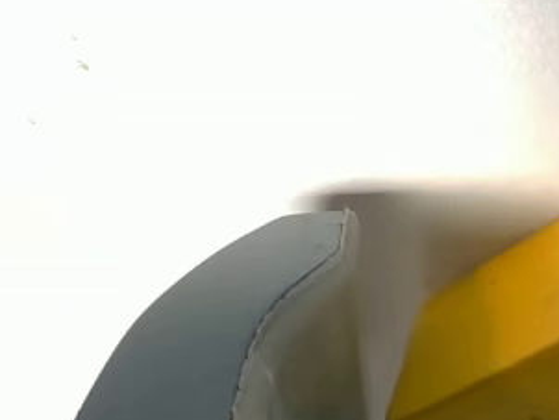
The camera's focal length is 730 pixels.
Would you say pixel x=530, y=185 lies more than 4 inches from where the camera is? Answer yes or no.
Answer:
yes
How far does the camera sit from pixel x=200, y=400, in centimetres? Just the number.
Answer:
8.1
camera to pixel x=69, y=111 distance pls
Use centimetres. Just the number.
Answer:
15.8
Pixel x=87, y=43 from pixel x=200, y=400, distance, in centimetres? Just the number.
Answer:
9.2
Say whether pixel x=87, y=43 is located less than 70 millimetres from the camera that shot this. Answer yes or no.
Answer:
no
